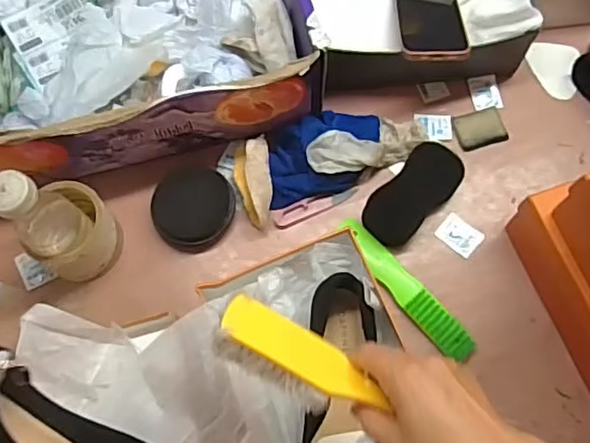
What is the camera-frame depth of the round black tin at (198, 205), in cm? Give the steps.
Edges: (193, 166), (193, 254)
Physical span parallel to the image plane ≈ 9.8 cm
Apparent span = 254 - 166 = 88 px
Focal length ≈ 600 px
Depth = focal length * physical span / apparent span = 600 * 9.8 / 88 = 66.8 cm
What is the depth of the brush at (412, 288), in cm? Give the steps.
Edges: (345, 226), (471, 357)
Physical span parallel to the image plane ≈ 19.7 cm
Apparent span = sqrt((471 - 345)^2 + (357 - 226)^2) = 182 px
Depth = focal length * physical span / apparent span = 600 * 19.7 / 182 = 64.9 cm
